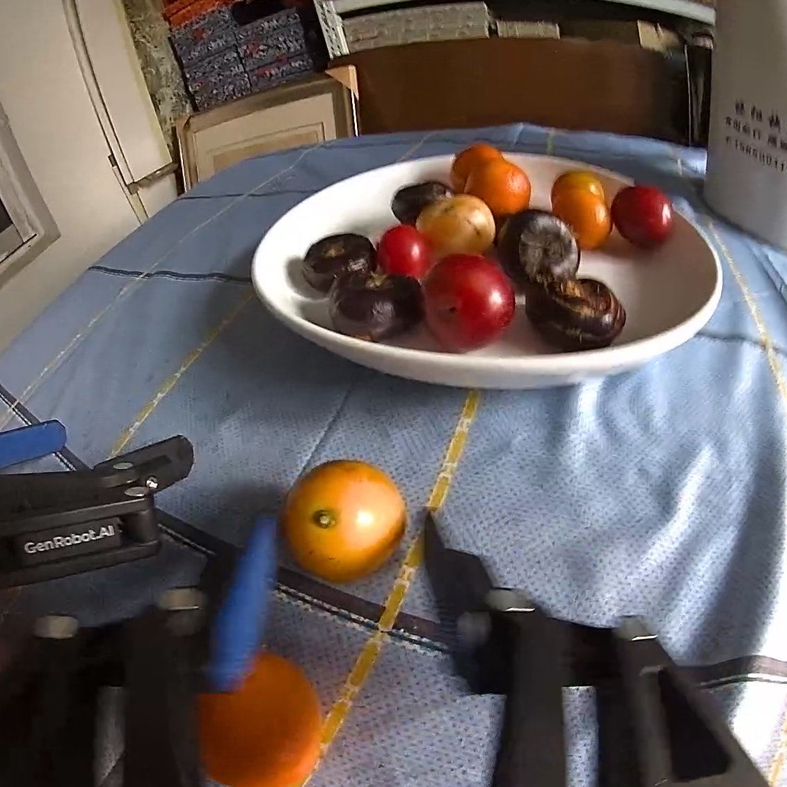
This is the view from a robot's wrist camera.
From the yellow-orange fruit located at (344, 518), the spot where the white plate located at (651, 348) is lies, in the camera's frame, 102 millimeters right, 49 millimeters up and 5 millimeters forward.
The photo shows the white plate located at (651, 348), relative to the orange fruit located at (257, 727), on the right.
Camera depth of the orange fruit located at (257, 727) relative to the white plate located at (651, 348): closer.
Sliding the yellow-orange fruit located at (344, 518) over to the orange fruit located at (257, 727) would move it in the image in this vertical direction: down.
